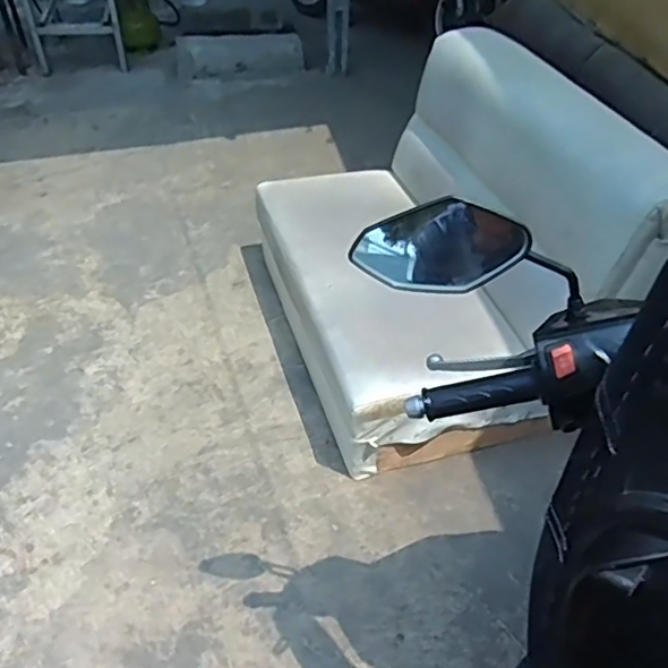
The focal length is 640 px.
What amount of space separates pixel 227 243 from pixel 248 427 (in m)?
0.790

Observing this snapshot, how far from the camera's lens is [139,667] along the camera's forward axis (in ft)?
3.893

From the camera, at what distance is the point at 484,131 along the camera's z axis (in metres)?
1.601

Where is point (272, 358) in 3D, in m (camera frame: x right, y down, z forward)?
(-0.179, 0.072, 1.835)

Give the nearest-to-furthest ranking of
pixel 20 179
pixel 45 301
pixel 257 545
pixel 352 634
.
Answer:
pixel 352 634 → pixel 257 545 → pixel 45 301 → pixel 20 179

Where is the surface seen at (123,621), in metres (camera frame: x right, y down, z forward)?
(-0.432, 0.590, 1.261)

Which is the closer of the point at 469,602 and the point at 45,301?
the point at 469,602

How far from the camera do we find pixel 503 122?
4.992ft

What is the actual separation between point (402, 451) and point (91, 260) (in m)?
1.282

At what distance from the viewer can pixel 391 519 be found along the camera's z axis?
1456mm

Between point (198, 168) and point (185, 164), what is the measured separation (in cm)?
6.8

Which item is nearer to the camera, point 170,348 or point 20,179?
point 170,348

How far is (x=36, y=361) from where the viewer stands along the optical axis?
1.799 meters

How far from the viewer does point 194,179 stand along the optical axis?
98.84 inches

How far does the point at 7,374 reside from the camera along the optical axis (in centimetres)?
176.9

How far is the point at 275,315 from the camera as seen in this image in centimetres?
193.2

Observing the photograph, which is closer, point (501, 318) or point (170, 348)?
point (501, 318)

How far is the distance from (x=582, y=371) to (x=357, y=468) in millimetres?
998

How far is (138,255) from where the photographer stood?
2180 millimetres

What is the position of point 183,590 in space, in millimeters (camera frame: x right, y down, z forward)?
(-319, 545, 1309)

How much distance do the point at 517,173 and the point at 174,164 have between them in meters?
1.540

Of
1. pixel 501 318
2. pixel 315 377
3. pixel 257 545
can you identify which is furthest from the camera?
pixel 315 377

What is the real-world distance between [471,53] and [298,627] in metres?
1.467
